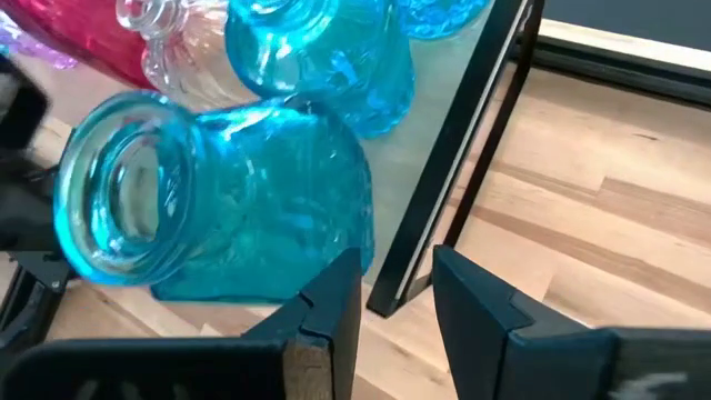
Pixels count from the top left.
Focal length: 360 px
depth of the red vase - 20 cm
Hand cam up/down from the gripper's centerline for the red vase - up
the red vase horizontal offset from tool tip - left: 17 cm
